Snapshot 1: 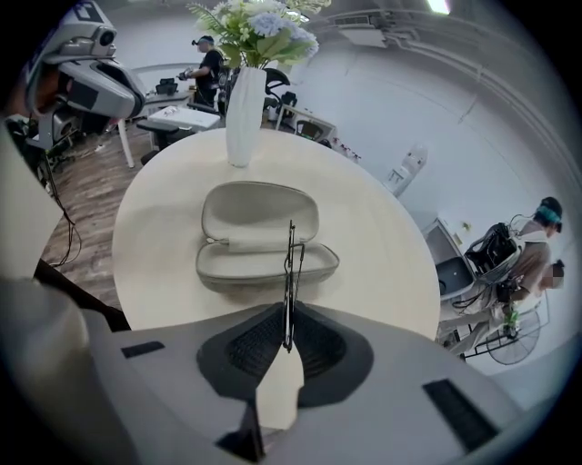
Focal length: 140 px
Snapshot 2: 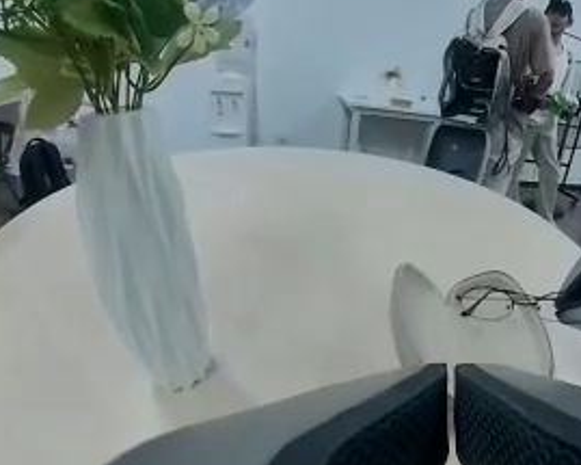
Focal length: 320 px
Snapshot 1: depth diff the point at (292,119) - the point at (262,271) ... 320.4 cm
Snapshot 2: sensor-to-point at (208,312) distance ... 36.7 cm
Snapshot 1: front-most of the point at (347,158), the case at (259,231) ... the case at (259,231)
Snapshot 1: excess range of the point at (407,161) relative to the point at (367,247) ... 129.2 cm
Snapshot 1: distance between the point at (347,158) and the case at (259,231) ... 77.5 cm
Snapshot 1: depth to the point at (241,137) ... 23.8 cm
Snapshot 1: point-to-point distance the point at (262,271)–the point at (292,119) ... 475.5 cm
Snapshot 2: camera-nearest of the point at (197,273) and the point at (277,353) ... the point at (197,273)
